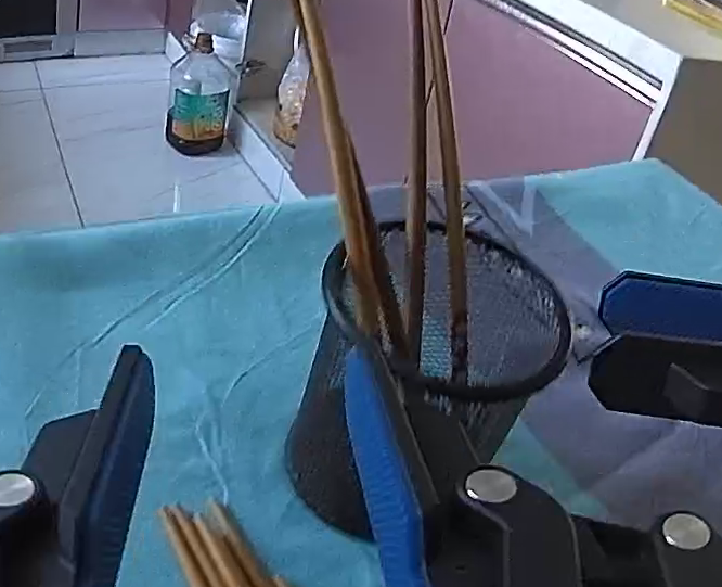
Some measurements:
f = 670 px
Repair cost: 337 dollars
Operator: How far does the spot at pixel (130, 74) lie from the point of view of this shot, in centimetres? Digits only.
Robot: 209.7
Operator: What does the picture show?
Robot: It shows black and blue gripper jaws around a mesh cup of wooden chopsticks on a teal-covered table.
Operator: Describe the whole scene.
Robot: A black mesh cup holding several wooden chopsticks stands on a table with a teal cover, and more sticks lie in front of it. Black and blue gripper jaws reach in from the edges of the view. Behind the table are pink cabinet panels and a pale tiled floor with a bottle of dark liquid on it.
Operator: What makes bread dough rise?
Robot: Yeast
Operator: please estimate depth for the oil bottle located at (202, 105)
Give it in centimetres. Digits only.
Robot: 169.6
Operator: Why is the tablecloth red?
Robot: The tablecloth isn't red; it's teal.
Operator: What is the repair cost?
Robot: 337 dollars
